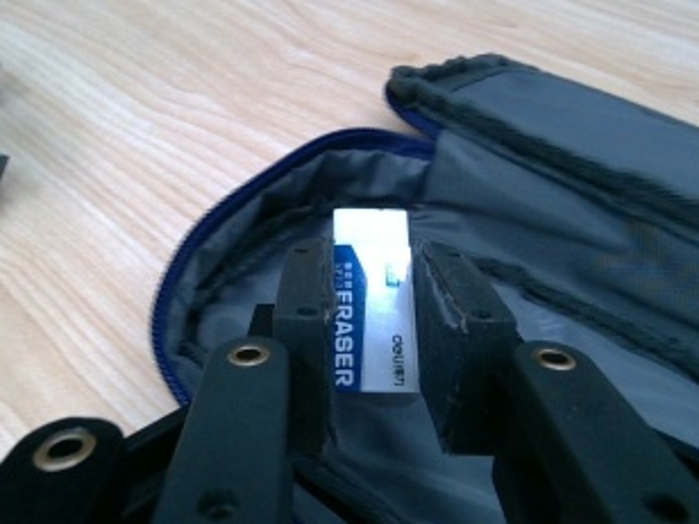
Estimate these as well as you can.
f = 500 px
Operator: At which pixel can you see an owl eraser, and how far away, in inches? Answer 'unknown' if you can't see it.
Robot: unknown
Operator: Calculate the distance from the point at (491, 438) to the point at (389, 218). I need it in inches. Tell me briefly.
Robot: The real-world distance between the point at (491, 438) and the point at (389, 218) is approximately 1.9in.
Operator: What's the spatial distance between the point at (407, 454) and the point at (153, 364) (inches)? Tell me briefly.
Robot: Between the point at (407, 454) and the point at (153, 364), the distance is 3.3in.
